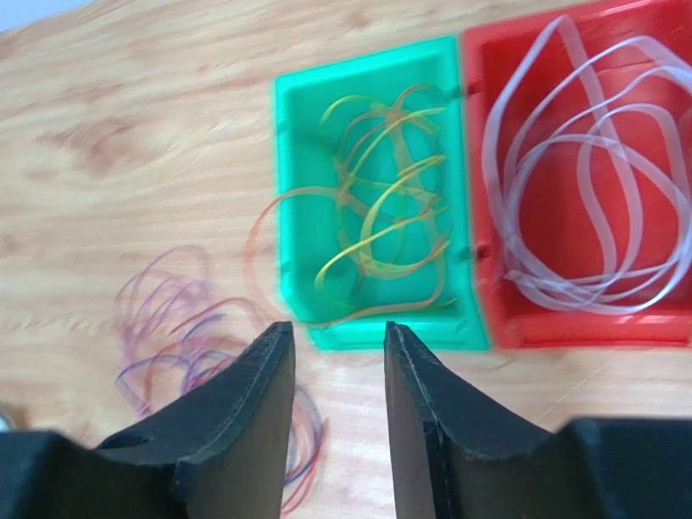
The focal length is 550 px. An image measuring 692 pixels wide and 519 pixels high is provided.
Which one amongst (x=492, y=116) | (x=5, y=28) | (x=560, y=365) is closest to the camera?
(x=492, y=116)

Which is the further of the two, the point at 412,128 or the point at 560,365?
the point at 412,128

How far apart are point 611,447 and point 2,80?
2.390 ft

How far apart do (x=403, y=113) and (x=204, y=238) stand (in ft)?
0.663

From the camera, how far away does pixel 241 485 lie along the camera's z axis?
0.239 ft

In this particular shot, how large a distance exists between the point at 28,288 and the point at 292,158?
1.254 feet

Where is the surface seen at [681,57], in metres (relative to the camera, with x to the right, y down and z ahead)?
(0.167, -0.100, 0.273)

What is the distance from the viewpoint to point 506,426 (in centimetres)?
7.6

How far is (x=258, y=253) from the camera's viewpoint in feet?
1.461

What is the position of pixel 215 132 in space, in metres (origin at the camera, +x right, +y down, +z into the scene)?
(-0.112, -0.109, 0.472)

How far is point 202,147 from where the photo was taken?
478 millimetres

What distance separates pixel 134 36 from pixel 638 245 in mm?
470

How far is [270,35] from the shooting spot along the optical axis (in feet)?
1.488

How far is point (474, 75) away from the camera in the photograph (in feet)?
0.975

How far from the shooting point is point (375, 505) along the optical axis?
0.390m

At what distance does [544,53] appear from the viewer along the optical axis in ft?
0.996

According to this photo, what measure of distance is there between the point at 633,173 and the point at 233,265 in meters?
0.300

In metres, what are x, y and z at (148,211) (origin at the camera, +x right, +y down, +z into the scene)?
(-0.181, -0.044, 0.500)

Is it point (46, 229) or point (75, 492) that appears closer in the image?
point (75, 492)

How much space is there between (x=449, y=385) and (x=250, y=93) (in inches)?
16.08

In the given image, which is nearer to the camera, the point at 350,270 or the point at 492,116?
the point at 492,116

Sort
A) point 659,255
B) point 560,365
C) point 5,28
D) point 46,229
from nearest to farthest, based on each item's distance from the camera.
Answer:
point 659,255 → point 560,365 → point 46,229 → point 5,28

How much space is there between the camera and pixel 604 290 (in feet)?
1.067
